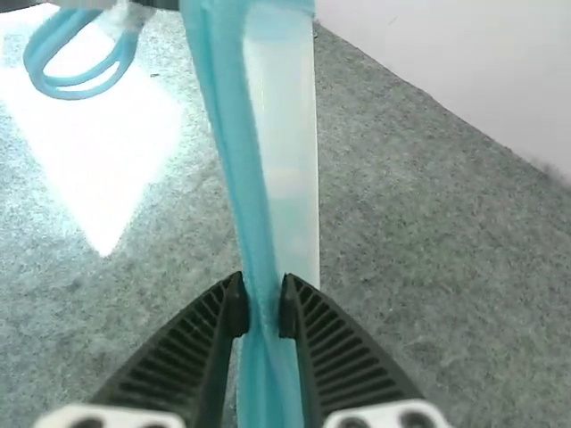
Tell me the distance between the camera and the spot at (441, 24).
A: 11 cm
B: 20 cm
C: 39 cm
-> C
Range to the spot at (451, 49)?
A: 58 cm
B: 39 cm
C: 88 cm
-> B
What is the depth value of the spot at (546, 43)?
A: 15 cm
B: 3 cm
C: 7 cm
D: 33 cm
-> D
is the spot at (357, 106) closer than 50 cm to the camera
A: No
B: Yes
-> B
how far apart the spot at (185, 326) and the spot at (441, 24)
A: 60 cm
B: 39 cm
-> B
